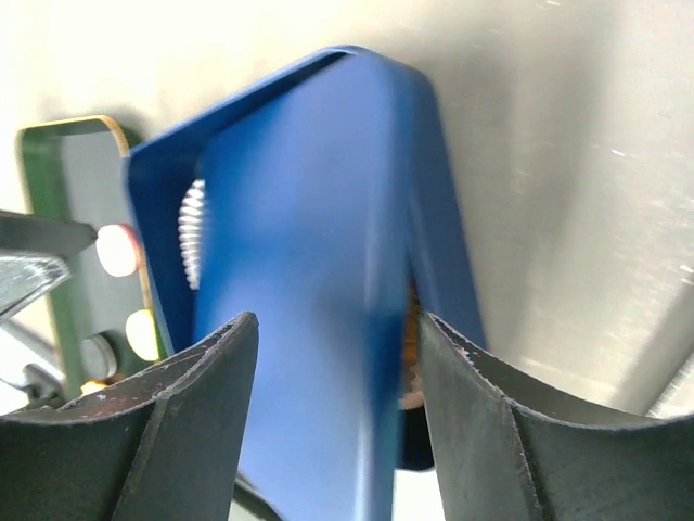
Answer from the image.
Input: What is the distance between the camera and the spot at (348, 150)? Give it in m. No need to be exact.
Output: 0.15 metres.
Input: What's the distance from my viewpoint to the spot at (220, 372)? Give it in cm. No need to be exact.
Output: 10 centimetres.
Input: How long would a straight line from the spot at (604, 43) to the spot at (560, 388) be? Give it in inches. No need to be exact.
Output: 6 inches.
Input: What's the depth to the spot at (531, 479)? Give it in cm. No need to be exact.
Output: 6 centimetres.
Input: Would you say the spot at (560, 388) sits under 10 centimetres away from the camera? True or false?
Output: False.
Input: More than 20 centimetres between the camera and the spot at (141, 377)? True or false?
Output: False.
